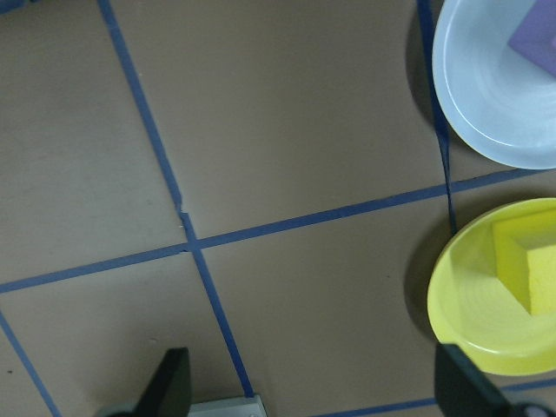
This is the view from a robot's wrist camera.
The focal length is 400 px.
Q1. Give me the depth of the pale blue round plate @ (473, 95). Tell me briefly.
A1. It's roughly 32.4 centimeters from the lens.

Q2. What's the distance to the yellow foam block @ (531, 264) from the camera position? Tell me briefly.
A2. I'd say 30.9 centimeters.

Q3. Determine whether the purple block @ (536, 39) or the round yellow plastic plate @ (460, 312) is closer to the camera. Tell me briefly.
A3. the purple block

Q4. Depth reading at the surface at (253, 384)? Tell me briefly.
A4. It's 45.0 centimeters away.

